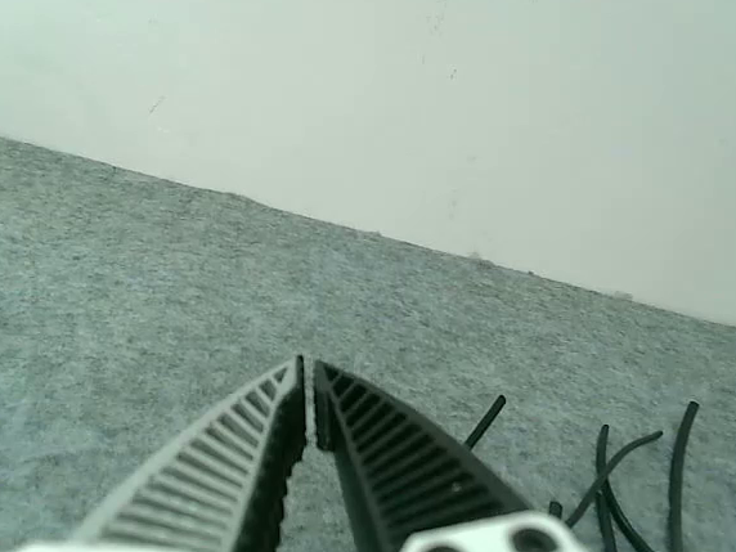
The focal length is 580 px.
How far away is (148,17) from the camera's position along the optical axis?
0.390m

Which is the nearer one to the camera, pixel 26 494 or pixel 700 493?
pixel 26 494

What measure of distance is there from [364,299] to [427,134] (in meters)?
0.136

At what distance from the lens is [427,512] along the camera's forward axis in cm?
8.4

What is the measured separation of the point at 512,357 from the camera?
1.171ft

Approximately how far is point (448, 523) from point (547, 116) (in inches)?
14.89

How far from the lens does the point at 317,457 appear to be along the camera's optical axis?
0.250 metres

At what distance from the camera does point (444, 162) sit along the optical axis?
429 mm

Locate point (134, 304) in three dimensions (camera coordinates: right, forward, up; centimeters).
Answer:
(-12.3, 30.4, -1.5)

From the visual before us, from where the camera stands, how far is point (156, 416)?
0.806 ft

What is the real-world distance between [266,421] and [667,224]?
42.4 centimetres

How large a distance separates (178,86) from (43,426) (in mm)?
266

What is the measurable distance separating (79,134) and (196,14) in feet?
0.419

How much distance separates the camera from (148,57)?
402 millimetres

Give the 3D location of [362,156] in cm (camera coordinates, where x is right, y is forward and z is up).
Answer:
(-0.4, 42.9, 8.9)

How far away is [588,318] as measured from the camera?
16.78 inches

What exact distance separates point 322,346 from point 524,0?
0.258 m

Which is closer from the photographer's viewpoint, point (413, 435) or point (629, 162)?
point (413, 435)

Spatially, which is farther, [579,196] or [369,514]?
[579,196]

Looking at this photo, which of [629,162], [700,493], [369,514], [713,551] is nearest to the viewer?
[369,514]

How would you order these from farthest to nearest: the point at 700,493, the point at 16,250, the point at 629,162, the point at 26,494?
the point at 629,162, the point at 16,250, the point at 700,493, the point at 26,494

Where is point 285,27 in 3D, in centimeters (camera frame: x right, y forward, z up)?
(-5.6, 39.0, 16.7)

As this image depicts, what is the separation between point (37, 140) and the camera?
0.431 meters
